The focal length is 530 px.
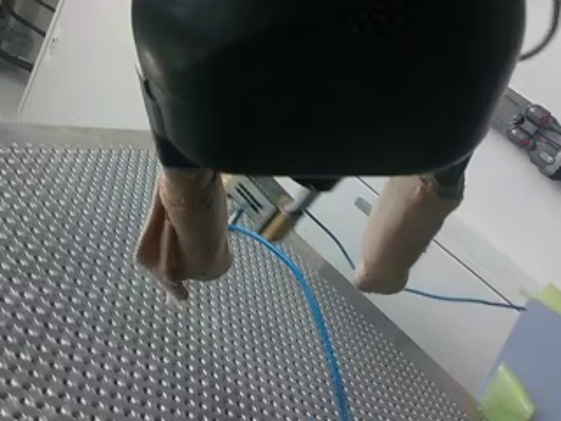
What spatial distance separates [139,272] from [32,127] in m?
0.285

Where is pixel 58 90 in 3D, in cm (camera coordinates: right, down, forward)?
(-76.8, -41.6, 185.0)

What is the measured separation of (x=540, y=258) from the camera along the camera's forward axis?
1309 mm

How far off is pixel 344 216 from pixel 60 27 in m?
1.210

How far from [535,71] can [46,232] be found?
4.010ft

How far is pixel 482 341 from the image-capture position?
1.286 m

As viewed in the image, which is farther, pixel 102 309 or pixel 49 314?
pixel 102 309

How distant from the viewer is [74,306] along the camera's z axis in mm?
510

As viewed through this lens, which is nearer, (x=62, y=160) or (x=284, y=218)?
(x=284, y=218)

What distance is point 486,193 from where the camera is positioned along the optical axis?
1.369m

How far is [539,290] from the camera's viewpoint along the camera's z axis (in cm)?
127.7

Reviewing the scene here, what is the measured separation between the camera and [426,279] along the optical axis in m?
1.363

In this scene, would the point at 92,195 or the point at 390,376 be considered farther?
the point at 390,376

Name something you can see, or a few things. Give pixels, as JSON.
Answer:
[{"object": "cable", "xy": [316, 316]}]

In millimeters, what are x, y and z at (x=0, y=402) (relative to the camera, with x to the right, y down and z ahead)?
(-209, 144, 391)

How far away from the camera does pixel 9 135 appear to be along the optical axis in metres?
0.681

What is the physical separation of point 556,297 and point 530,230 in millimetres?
172

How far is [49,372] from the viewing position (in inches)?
17.16
